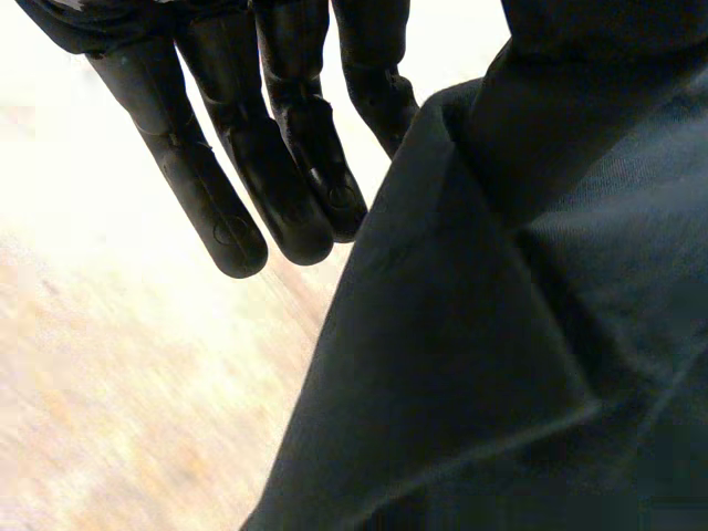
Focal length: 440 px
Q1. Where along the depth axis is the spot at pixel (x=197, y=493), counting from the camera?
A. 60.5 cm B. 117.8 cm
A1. A

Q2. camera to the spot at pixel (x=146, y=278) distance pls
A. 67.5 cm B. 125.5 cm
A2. A

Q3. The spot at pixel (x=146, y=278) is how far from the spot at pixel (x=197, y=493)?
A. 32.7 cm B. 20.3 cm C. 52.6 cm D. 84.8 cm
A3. A

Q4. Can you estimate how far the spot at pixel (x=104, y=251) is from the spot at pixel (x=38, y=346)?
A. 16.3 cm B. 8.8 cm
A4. A

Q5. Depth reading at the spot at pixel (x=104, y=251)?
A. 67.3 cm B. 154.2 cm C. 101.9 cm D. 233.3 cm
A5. A

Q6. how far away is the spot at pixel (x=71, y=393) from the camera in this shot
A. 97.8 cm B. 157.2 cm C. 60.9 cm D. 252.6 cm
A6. C

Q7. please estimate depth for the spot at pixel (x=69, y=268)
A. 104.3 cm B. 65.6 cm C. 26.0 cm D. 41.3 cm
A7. B

